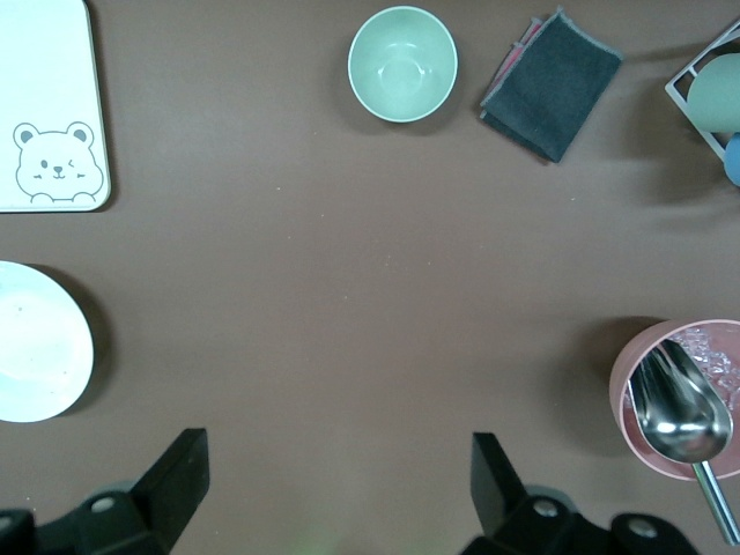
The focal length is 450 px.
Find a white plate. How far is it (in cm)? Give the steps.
Position in the image: (35, 342)
Opposite edges: (46, 275), (46, 419)
Apparent size = 419 − 275 = 144 px
True size ≈ 20.1 cm
Depth = focal length × true size ÷ apparent size = 450 × 20.1 ÷ 144 = 62.8 cm
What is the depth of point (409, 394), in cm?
61.7
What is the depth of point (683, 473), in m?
0.539
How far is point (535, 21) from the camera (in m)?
0.521
